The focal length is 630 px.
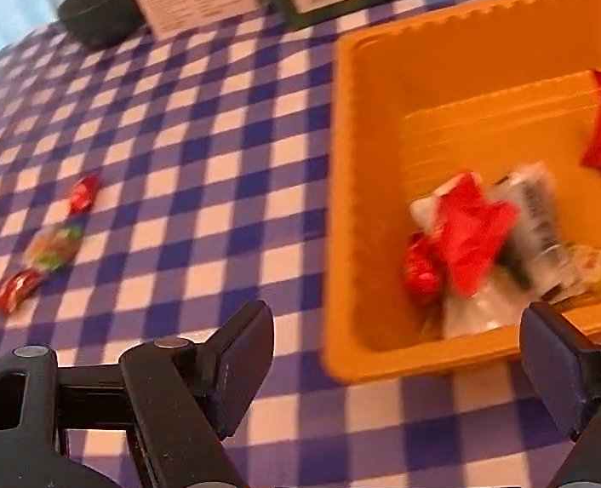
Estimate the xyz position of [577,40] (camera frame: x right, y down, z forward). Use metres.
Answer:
(0.192, -0.140, 0.398)

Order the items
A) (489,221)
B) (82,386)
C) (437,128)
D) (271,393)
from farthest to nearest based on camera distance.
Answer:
(437,128)
(271,393)
(489,221)
(82,386)

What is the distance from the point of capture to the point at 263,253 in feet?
1.369

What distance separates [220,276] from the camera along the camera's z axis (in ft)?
1.373

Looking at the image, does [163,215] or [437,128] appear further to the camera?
[163,215]

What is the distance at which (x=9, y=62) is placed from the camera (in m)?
0.850

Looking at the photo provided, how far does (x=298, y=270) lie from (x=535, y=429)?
0.178 m

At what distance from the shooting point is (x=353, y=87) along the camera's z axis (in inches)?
15.61

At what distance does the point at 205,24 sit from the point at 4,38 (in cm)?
76.1

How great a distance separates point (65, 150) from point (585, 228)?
1.577ft

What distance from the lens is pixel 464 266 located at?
290 mm

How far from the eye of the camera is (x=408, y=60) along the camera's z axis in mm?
427

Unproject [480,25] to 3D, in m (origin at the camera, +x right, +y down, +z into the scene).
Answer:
(0.121, -0.148, 0.405)

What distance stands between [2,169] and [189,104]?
0.753 feet

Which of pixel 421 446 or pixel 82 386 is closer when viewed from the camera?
pixel 82 386

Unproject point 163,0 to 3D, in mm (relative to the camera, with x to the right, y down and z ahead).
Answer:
(-158, -262, 659)

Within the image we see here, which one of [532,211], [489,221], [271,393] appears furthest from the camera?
[271,393]

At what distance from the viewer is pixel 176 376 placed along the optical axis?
0.292 feet

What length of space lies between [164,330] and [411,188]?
0.184 metres

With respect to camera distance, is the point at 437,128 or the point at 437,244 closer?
the point at 437,244

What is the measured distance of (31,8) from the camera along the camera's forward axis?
1132mm

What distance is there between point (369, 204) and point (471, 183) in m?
0.056

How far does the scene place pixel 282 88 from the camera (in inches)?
20.82
